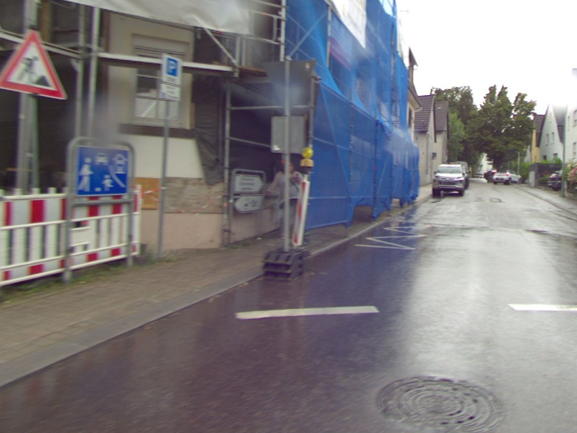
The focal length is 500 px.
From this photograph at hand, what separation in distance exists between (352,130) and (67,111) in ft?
17.8

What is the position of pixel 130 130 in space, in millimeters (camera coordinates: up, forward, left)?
(1383, 8651, 2573)

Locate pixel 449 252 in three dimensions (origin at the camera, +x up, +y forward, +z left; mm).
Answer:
(-635, 8882, -2904)

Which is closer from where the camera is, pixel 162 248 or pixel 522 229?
pixel 162 248

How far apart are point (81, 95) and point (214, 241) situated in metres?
3.12

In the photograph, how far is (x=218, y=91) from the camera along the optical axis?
910 cm

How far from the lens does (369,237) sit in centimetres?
1080

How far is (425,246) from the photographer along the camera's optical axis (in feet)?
31.2

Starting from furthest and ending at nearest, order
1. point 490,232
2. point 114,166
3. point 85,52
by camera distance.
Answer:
point 490,232 → point 85,52 → point 114,166

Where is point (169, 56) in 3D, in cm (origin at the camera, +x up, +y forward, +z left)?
(229, 759, 174)

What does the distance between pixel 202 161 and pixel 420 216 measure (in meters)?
8.26

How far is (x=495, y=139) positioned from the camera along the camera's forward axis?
5911cm

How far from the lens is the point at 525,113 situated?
199 ft

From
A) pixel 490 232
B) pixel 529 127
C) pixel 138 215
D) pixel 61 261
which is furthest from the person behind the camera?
pixel 529 127

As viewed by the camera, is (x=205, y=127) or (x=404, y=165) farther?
(x=404, y=165)

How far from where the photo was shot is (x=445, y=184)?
1089 inches

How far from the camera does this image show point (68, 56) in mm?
7709

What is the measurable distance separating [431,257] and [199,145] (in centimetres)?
444

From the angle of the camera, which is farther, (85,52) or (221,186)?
(221,186)

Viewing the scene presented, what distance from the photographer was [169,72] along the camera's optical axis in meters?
7.61

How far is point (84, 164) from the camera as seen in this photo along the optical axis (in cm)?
648

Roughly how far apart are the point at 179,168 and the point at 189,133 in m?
0.60

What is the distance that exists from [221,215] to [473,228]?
21.7 ft
